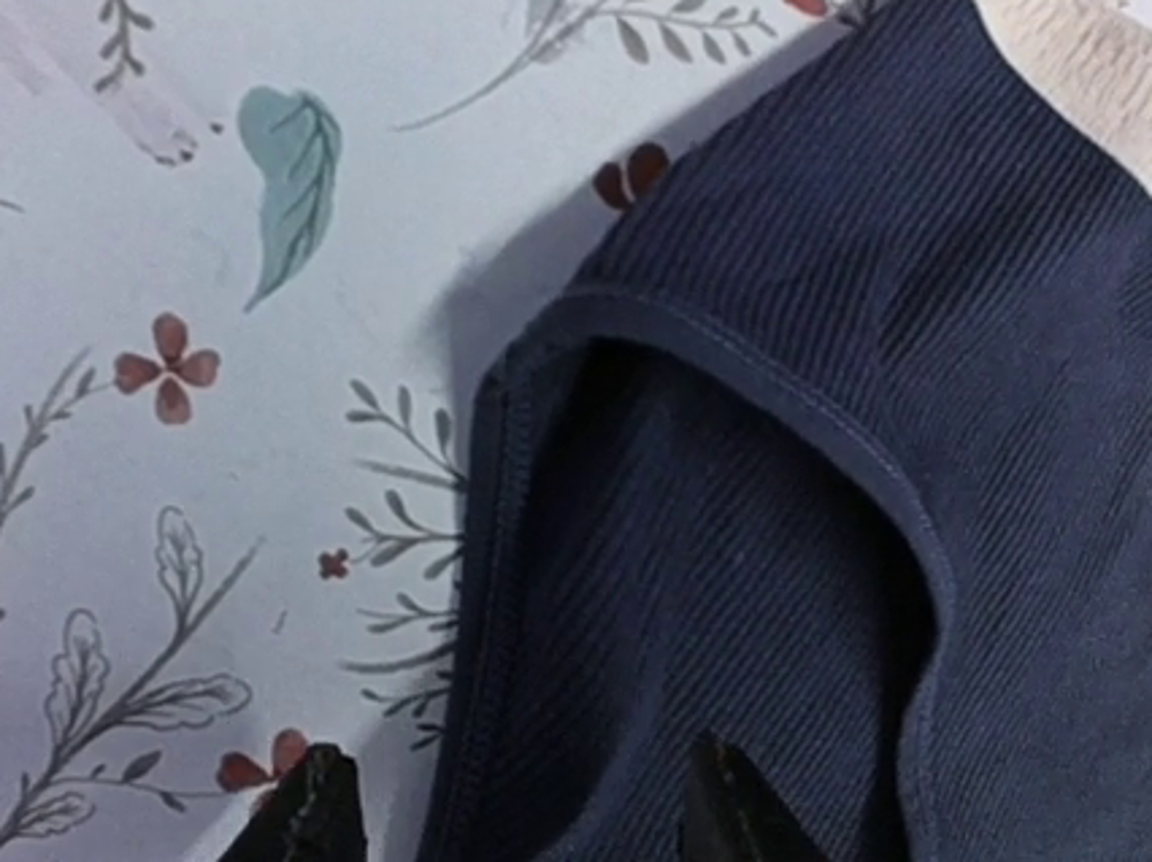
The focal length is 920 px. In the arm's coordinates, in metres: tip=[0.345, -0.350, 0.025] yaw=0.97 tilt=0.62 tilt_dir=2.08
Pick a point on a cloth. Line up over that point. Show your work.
Cloth: pixel (912, 466)
Going straight down, the gripper lands at: (481, 732)
Gap right in the picture ≈ 0.066 m
Gap up in the picture ≈ 0.033 m
Picture right, in the arm's axes = (cos(yaw), sin(yaw)) = (cos(0.97), sin(0.97)) = (0.565, 0.825)
Picture up, in the arm's axes = (-sin(yaw), cos(yaw)) = (-0.825, 0.565)
Move = gap right × picture right + gap up × picture up = 0.066 × (0.565, 0.825) + 0.033 × (-0.825, 0.565) = (0.010, 0.073) m
New position = tip + move = (0.345, -0.350) + (0.010, 0.073) = (0.355, -0.277) m
Length of the move = √(0.010² + 0.073²) = 0.074 m
Lined up before moving (within 0.02 m)? 0.074 ≥ 0.02, so no
